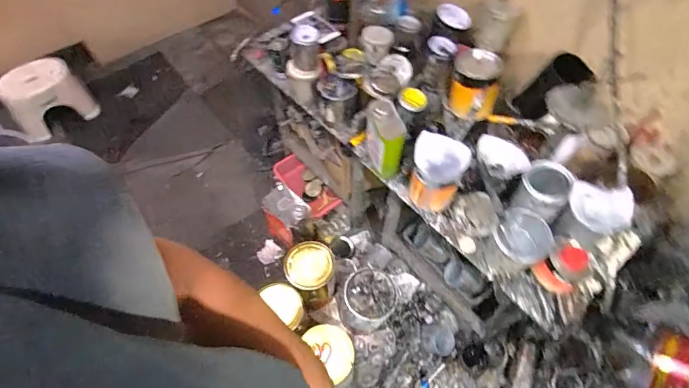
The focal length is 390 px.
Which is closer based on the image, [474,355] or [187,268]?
[187,268]

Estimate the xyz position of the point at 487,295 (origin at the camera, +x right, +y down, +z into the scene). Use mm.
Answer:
(442, 314, 1220)

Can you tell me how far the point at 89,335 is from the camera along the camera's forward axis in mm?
192

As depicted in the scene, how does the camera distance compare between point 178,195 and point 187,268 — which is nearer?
point 187,268

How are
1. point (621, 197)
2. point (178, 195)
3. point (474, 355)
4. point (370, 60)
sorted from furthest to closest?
point (178, 195), point (474, 355), point (370, 60), point (621, 197)

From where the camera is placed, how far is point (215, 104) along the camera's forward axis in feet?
6.87

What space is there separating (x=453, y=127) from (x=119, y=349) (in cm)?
100.3

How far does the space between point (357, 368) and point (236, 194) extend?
894mm

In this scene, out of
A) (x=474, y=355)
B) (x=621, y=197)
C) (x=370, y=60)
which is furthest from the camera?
(x=474, y=355)

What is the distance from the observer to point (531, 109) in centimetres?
105.6

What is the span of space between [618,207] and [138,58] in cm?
243.2

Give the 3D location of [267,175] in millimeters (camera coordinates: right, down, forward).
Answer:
(-345, -84, 1767)

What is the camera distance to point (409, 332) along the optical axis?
1.36m

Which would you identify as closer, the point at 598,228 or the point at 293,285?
the point at 598,228

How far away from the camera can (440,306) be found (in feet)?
4.66

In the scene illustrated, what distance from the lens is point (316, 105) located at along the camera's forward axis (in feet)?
3.80

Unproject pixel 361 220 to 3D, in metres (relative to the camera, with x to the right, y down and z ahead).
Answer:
(0.074, 0.116, 1.745)

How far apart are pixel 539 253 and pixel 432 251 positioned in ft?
1.51

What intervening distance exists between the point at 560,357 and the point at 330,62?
106.7cm

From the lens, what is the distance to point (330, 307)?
4.693ft

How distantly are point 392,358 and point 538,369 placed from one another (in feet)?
1.46

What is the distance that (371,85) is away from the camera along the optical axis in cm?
107.8

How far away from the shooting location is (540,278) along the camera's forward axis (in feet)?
2.84
